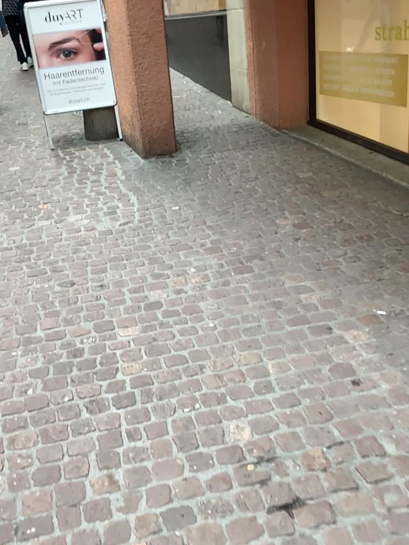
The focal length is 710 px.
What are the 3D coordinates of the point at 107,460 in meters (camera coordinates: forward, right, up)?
(2.33, -0.32, -0.63)

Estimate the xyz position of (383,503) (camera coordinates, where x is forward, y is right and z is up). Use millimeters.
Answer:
(2066, 529, -682)

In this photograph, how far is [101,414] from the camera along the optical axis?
257 cm

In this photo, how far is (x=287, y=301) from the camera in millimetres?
3254

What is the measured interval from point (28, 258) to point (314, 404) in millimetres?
2075

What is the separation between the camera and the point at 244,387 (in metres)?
2.66

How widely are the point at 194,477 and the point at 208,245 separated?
1870 millimetres

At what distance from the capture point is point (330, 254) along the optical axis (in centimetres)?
368

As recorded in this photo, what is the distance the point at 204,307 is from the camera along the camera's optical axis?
3.26 meters

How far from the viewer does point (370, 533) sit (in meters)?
1.97

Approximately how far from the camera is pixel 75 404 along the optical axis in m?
2.65

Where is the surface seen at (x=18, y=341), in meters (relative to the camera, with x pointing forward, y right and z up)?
(3.13, -0.83, -0.31)

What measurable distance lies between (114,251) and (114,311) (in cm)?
70

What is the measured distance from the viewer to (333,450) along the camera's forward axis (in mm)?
2294

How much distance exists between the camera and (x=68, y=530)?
205cm
